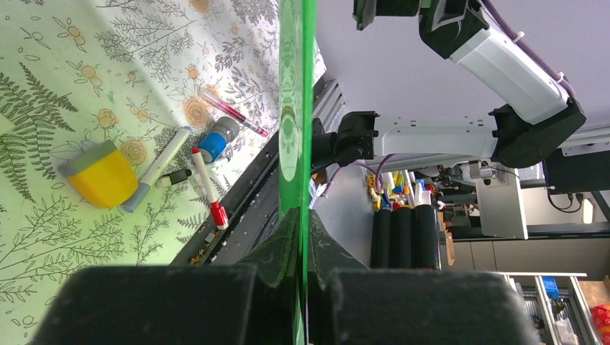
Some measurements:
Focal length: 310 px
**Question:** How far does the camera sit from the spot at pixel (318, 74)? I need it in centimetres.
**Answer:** 76.0

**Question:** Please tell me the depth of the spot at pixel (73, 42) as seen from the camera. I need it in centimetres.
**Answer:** 27.8

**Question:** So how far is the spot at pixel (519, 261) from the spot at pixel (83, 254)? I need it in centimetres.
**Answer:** 463.7

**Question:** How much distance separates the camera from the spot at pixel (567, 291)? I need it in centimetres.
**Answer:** 335.4

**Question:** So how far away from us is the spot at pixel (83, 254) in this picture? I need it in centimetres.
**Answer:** 26.1

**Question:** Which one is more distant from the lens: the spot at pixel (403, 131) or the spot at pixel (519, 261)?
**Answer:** spot at pixel (519, 261)

